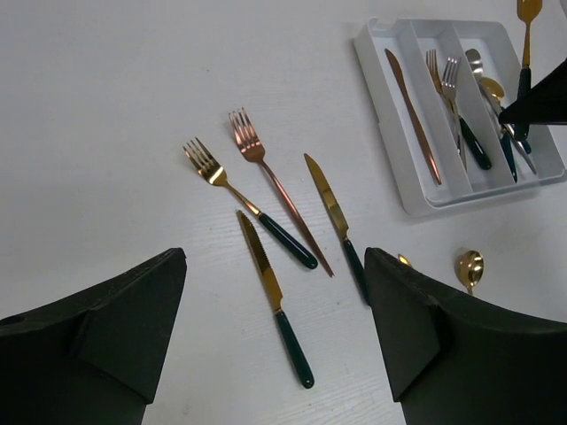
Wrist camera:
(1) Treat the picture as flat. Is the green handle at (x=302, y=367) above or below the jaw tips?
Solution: Below
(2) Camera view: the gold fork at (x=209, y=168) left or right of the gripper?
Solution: Left
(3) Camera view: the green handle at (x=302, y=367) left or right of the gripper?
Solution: Right
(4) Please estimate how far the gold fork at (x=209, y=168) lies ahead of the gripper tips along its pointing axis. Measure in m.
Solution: 0.196 m
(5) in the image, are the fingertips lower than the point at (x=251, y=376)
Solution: No
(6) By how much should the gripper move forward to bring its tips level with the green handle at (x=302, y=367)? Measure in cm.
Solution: 2.0 cm
